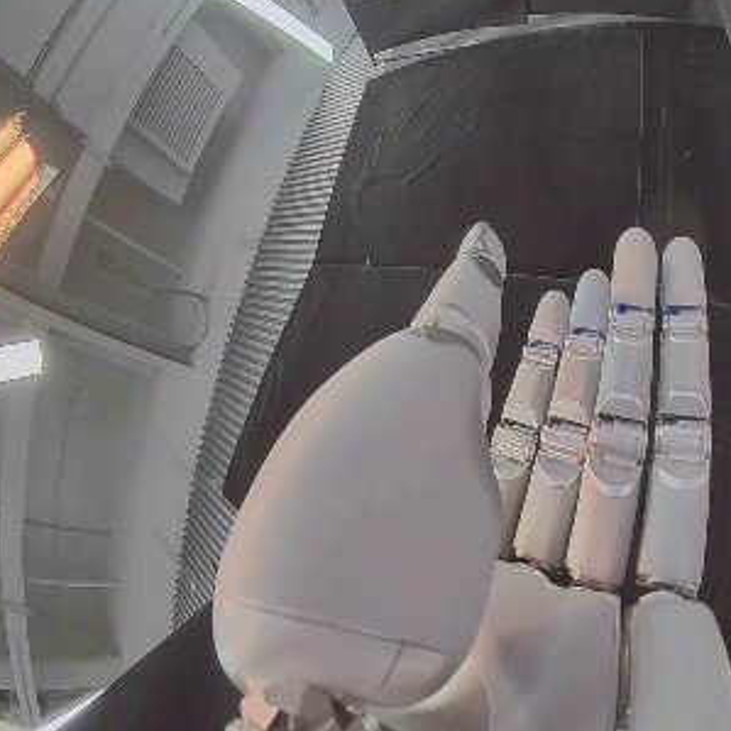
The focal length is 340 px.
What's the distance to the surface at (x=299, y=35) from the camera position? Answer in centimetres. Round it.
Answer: 144 centimetres.
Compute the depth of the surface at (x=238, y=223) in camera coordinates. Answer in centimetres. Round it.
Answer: 166 centimetres.
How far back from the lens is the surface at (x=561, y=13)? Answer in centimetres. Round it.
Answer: 78 centimetres.
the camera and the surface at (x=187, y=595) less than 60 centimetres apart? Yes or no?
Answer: No.
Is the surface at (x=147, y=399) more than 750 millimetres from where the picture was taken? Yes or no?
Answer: Yes.
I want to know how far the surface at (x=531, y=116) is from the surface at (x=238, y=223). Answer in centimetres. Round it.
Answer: 145 centimetres.
